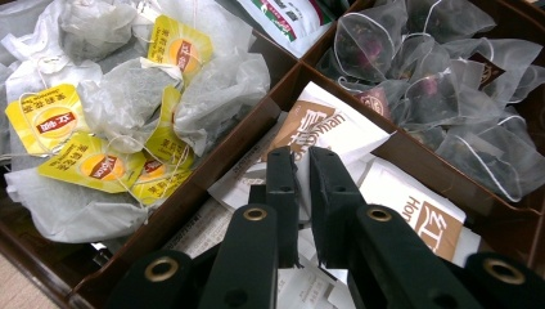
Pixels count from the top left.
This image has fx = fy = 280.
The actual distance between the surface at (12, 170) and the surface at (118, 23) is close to 77mm.
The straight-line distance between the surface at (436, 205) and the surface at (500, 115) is 68mm.
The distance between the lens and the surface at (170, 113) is 118mm.
